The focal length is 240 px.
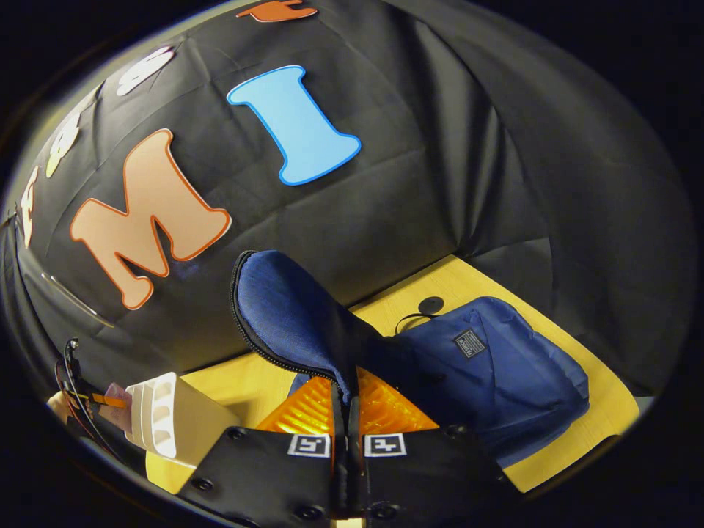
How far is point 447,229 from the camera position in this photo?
0.495 meters

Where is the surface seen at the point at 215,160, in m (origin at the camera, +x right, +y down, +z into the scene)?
(-0.232, -0.202, 0.315)

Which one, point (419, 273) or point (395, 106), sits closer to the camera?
point (395, 106)

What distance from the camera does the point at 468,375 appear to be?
228mm

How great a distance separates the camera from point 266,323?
0.343 feet

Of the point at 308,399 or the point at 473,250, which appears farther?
the point at 473,250

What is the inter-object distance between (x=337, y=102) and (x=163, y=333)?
0.701 meters

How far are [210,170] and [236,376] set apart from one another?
21.56 inches

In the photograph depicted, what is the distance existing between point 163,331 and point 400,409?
0.614 m

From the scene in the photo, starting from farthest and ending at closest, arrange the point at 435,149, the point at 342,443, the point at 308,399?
the point at 435,149
the point at 308,399
the point at 342,443

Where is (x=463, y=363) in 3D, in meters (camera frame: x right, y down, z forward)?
(0.140, 0.139, 0.243)

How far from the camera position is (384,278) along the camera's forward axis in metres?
0.516

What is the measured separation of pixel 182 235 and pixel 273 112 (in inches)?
11.65

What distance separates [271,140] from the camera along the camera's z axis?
0.326 metres

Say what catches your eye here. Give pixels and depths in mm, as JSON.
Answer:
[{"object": "schoolbag", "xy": [503, 374], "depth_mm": 207}]

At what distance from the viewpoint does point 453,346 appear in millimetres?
269

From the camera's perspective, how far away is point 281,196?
0.372 m

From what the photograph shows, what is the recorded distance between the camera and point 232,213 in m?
0.360
